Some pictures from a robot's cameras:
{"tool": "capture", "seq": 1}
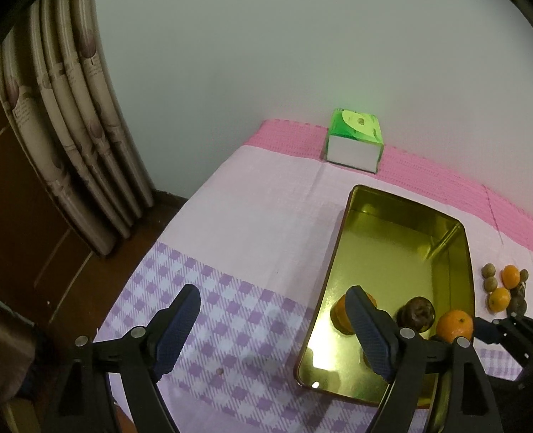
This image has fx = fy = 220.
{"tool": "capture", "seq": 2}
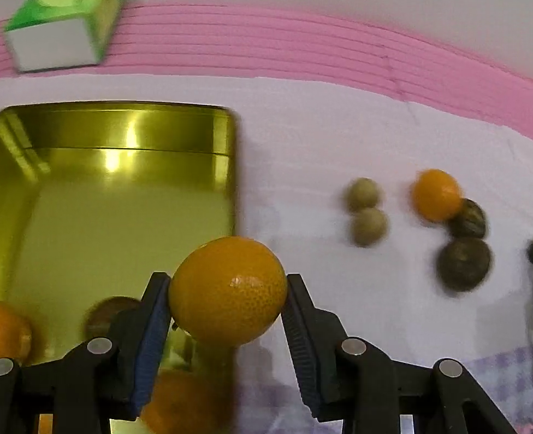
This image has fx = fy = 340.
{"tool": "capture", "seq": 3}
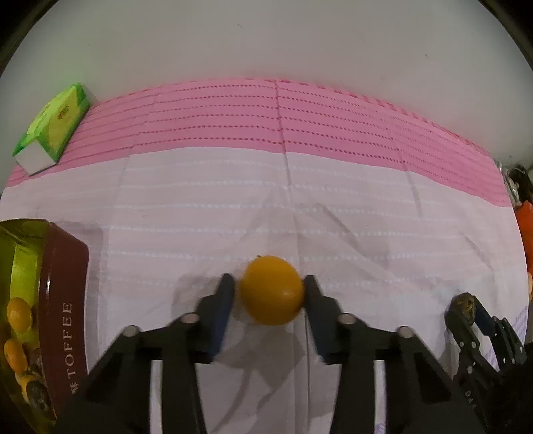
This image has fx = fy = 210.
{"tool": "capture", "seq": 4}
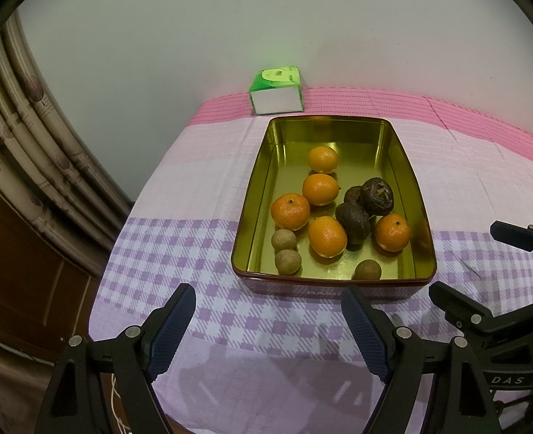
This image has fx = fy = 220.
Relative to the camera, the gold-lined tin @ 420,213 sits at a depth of 7 inches.
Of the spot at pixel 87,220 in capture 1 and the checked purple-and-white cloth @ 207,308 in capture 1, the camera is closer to the checked purple-and-white cloth @ 207,308 in capture 1.
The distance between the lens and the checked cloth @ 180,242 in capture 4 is 10 inches.
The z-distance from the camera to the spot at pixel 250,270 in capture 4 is 9 inches.
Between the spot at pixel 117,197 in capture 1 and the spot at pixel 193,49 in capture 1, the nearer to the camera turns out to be the spot at pixel 193,49 in capture 1.
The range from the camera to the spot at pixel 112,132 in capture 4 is 25 inches.
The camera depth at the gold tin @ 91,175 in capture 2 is 8 inches.
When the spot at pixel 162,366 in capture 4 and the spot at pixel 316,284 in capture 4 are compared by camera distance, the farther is the spot at pixel 316,284 in capture 4.
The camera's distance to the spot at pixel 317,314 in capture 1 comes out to 6 inches.
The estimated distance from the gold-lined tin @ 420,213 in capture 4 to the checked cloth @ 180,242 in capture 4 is 11 inches.
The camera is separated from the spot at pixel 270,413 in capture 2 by 6 inches.
